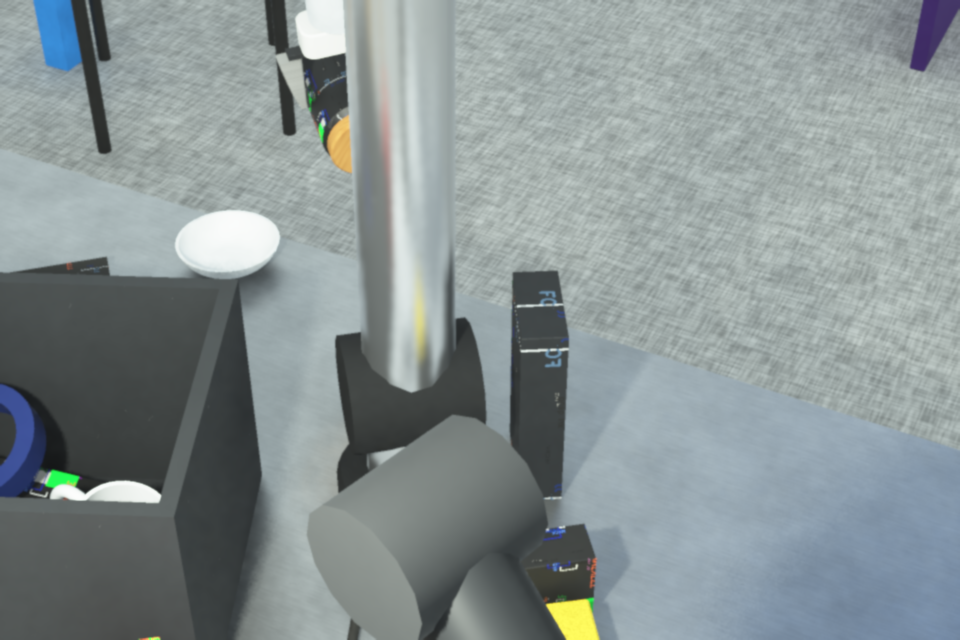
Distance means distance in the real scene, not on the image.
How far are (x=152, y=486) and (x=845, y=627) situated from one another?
0.601 m

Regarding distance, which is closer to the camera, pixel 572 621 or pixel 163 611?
pixel 163 611

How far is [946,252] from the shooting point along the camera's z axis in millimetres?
2970

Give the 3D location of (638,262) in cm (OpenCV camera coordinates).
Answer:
(29.7, -10.8, 294.5)

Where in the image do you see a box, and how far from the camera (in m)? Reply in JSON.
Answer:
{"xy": [539, 376], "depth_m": 1.280}

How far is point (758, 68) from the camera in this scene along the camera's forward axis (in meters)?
3.494

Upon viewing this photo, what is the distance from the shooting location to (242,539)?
4.299 feet

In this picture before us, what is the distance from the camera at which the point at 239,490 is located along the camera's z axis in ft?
4.233

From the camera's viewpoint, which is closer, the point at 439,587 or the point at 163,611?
the point at 439,587

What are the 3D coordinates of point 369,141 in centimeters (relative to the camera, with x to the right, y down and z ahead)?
(-7.7, -12.4, 109.6)

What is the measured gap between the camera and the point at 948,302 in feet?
9.362

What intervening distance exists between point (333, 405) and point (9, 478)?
33.1 cm

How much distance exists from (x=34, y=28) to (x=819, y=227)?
1853 millimetres

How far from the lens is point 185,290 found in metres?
1.250

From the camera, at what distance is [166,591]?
1105 millimetres

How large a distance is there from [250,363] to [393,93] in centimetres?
51.8

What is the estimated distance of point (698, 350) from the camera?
9.020ft

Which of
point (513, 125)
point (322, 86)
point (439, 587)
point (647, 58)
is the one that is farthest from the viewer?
point (647, 58)
